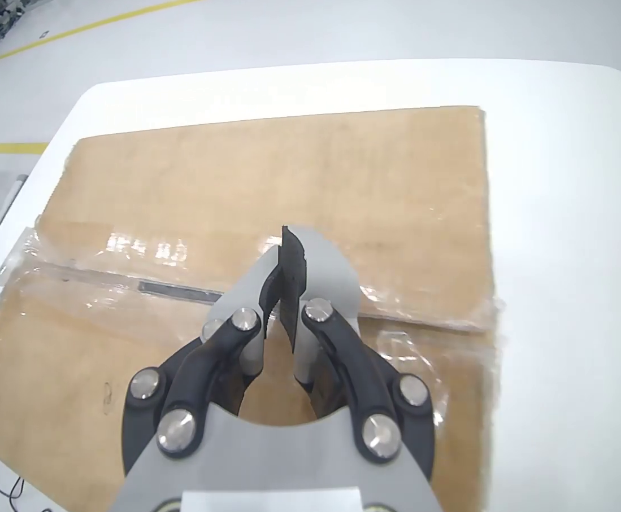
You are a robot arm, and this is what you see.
farther from camera (the surface at x=300, y=12 vs the white label at x=272, y=507) - the surface at x=300, y=12
depth at the grey metal plate at x=278, y=468 - 5 centimeters
distance camera to the surface at x=499, y=139 - 31 centimeters
